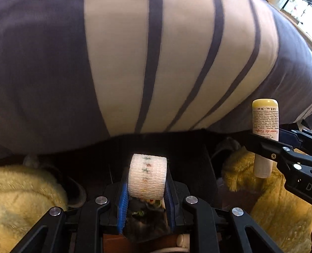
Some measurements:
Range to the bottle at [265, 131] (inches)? 4.8 in from the camera.
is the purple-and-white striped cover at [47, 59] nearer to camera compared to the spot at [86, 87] yes
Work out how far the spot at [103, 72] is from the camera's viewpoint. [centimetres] That's 10.8 cm.
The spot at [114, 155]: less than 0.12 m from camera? no
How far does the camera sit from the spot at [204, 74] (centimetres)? 13.8 cm.
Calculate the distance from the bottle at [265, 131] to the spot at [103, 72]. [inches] ~6.1 in
